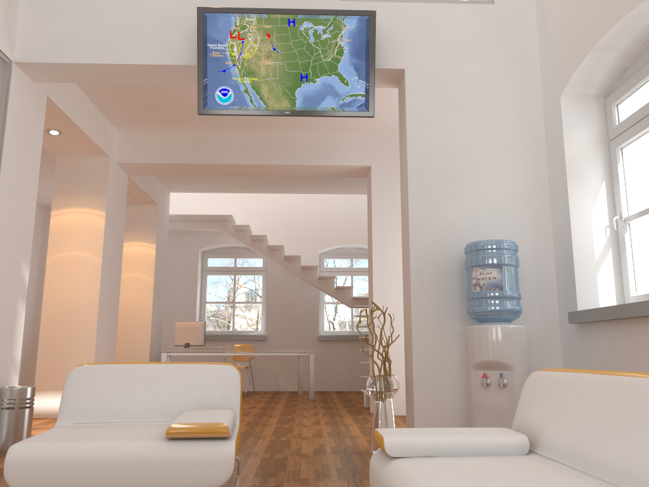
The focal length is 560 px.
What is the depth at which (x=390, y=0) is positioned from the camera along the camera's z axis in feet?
15.5

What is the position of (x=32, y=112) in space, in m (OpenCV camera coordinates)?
(-2.50, -1.12, 4.82)

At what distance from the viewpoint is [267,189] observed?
9.45 meters

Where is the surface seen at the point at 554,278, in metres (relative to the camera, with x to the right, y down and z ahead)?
(1.76, 0.26, 4.30)

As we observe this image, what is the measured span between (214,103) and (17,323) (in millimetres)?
2409

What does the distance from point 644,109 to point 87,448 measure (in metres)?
3.82

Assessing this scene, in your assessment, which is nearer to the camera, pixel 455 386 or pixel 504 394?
pixel 504 394

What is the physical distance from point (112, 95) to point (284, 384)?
619 cm

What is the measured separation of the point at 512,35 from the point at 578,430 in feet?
12.4

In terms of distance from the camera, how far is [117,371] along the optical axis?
2974mm

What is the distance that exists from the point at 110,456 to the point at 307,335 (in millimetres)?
8251

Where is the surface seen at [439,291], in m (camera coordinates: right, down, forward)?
(0.87, 0.36, 4.26)

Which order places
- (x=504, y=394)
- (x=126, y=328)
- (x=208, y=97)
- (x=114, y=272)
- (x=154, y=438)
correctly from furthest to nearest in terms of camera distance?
1. (x=126, y=328)
2. (x=114, y=272)
3. (x=208, y=97)
4. (x=504, y=394)
5. (x=154, y=438)

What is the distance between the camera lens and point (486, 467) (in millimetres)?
1779

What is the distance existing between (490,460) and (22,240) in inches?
165

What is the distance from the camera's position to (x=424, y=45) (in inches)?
183

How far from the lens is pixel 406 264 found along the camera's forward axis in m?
4.45

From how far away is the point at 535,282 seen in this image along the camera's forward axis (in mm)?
4295

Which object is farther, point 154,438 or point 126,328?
point 126,328

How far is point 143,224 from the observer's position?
29.0 feet

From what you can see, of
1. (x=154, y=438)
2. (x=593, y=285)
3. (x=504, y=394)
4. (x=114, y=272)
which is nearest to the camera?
(x=154, y=438)

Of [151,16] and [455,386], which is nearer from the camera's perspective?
[455,386]

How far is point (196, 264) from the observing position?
10.7 m
